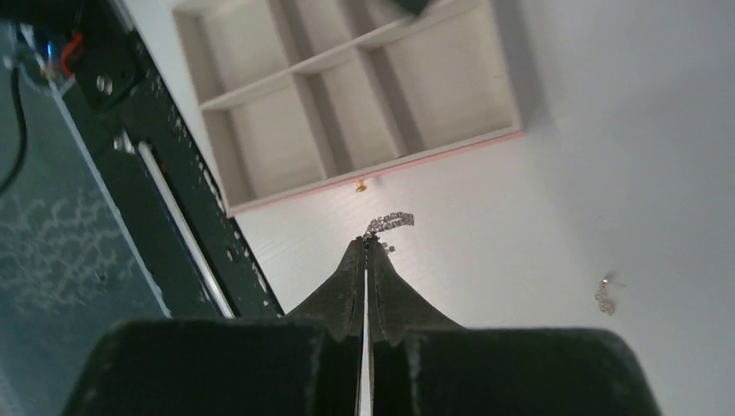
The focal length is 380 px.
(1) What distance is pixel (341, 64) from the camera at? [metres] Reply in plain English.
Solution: The estimated depth of pixel (341, 64) from the camera is 0.264 metres.
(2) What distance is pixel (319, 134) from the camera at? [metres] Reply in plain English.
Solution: The estimated depth of pixel (319, 134) from the camera is 0.265 metres.
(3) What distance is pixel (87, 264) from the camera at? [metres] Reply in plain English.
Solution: The estimated depth of pixel (87, 264) from the camera is 0.398 metres.
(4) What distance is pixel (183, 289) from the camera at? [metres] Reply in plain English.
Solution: The estimated depth of pixel (183, 289) from the camera is 0.355 metres.
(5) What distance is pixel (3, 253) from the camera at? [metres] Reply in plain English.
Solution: The estimated depth of pixel (3, 253) from the camera is 0.451 metres.
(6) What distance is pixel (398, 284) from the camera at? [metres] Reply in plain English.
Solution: The estimated depth of pixel (398, 284) from the camera is 0.099 metres.
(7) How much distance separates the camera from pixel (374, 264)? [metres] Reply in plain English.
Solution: Relative to the camera, pixel (374, 264) sits at a depth of 0.114 metres.
